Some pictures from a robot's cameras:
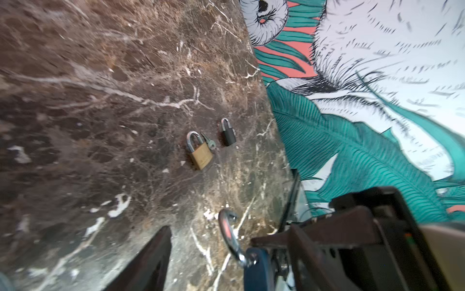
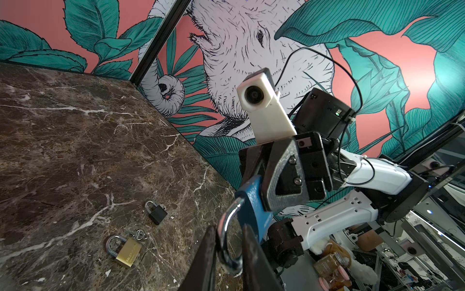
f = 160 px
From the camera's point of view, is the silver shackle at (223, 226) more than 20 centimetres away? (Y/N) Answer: N
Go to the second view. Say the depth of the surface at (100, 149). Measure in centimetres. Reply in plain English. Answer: About 37.1 centimetres from the camera.
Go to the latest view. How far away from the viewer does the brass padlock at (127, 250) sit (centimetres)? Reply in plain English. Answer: Somewhere near 26.8 centimetres.
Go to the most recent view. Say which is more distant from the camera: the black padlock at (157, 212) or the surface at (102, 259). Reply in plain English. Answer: Probably the black padlock at (157, 212).
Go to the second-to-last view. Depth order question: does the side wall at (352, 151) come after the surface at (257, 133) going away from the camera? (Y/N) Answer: Y
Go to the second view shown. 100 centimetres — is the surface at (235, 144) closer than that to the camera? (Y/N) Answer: Y
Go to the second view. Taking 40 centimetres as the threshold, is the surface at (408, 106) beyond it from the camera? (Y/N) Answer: Y
